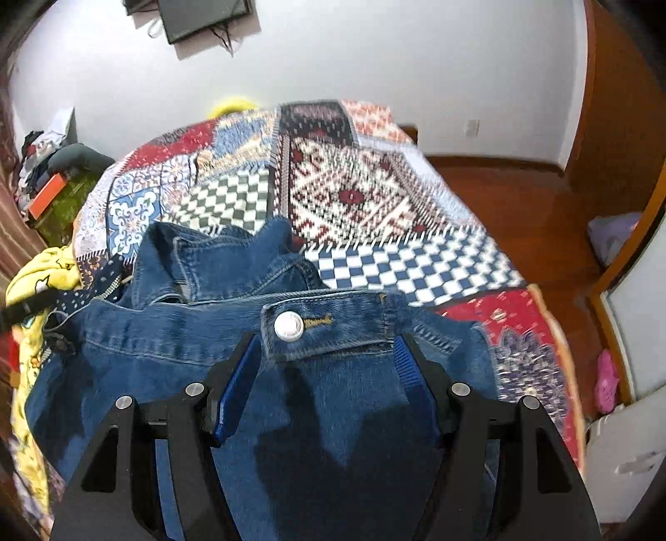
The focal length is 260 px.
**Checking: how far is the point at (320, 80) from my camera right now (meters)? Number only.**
0.931

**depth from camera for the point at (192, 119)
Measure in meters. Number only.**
1.004

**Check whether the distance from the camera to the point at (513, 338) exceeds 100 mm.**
yes

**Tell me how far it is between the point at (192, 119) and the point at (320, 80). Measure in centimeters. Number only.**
66.4

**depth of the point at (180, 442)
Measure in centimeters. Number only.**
4.9

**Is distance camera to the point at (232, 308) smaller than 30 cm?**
yes

